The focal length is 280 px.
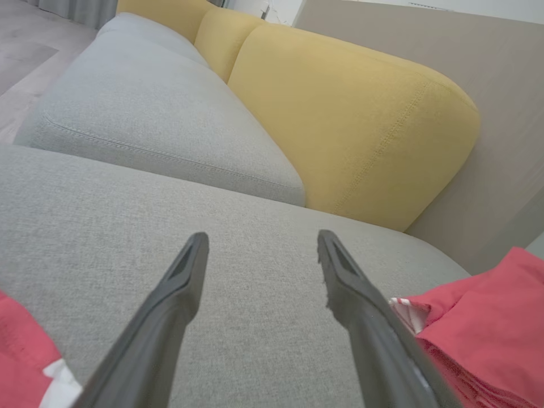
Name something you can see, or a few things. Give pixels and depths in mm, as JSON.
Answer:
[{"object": "garment", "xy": [493, 317], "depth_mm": 263}, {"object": "yellow backrest", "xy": [345, 114], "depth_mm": 675}]

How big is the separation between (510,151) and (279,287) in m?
0.720

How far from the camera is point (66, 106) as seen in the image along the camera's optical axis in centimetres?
43.2

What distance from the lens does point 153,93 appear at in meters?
0.597

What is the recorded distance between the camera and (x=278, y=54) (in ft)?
3.403

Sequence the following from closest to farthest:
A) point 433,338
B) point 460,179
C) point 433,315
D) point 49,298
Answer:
1. point 49,298
2. point 433,338
3. point 433,315
4. point 460,179

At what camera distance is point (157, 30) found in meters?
1.773

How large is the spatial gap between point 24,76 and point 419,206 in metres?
1.712

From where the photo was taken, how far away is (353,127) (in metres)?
0.647

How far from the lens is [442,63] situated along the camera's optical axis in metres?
0.849

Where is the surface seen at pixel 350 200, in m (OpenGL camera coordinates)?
(0.182, 0.007, -0.654)

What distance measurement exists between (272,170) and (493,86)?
614 mm

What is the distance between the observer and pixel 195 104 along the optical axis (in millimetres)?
660

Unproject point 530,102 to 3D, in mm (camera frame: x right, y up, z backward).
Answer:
(595, 233, -641)

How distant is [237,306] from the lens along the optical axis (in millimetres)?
206

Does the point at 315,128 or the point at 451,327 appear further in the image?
the point at 315,128

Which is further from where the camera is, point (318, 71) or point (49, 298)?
point (318, 71)

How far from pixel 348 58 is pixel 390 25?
470 millimetres
